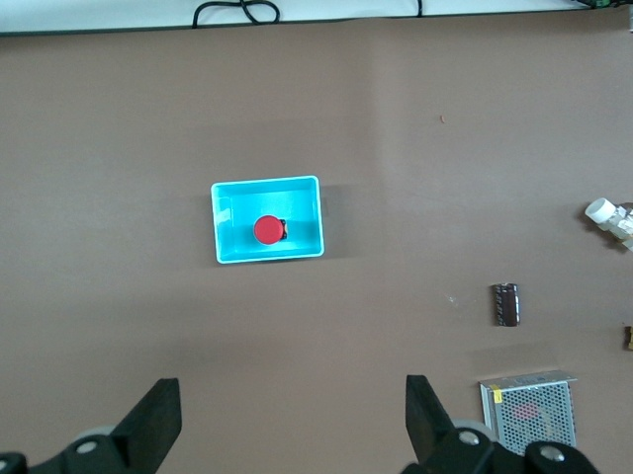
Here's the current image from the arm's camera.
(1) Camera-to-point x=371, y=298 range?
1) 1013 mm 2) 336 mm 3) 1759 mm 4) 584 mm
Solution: 4) 584 mm
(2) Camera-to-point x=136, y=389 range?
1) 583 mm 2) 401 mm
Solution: 1) 583 mm
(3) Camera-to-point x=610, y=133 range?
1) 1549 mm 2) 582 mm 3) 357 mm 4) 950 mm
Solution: 2) 582 mm
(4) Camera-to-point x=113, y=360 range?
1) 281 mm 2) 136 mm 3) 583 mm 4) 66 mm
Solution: 3) 583 mm
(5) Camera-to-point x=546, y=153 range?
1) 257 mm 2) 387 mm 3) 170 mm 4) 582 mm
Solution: 4) 582 mm
